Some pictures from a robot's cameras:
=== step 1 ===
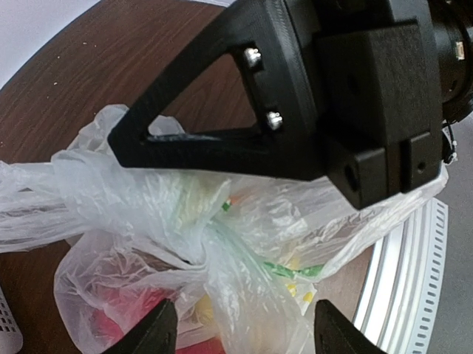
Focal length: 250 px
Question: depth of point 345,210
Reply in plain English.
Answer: That's 12.1 cm.

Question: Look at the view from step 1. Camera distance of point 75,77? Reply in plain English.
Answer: Looks like 32.8 cm.

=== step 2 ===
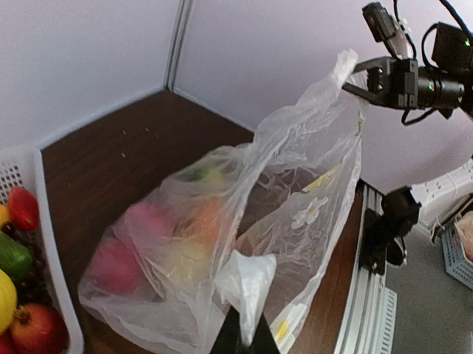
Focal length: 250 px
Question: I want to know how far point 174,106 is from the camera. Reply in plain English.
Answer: Maybe 69.7 cm.

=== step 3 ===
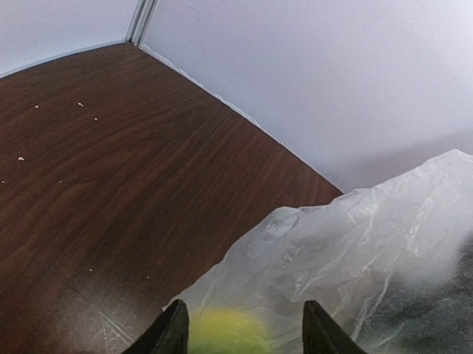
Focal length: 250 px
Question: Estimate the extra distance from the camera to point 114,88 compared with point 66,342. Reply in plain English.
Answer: 19.0 cm more distance.

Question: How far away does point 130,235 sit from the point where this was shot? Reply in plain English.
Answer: It's about 20.2 cm away.

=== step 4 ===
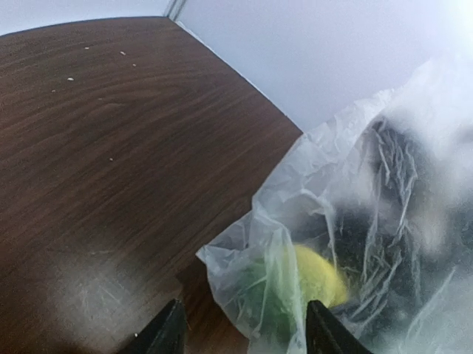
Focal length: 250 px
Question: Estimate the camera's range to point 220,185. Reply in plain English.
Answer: It's 28.5 cm away.

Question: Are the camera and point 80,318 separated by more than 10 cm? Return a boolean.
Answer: true

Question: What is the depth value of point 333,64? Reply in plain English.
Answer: The camera is 44.4 cm from point 333,64.

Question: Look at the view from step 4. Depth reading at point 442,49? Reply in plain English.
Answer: 31.9 cm or so.

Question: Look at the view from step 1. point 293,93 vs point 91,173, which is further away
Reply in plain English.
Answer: I think point 91,173.

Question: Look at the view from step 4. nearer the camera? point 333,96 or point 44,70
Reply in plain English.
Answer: It looks like point 44,70 is nearer.

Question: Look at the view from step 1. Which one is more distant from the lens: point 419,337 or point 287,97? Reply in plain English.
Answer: I think point 419,337.

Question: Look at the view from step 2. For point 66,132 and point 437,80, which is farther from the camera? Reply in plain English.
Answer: That would be point 66,132.

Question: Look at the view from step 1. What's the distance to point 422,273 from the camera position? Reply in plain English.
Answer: Somewhere near 24.9 cm.

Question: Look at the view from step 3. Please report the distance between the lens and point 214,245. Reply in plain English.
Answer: I'd say 24.1 cm.

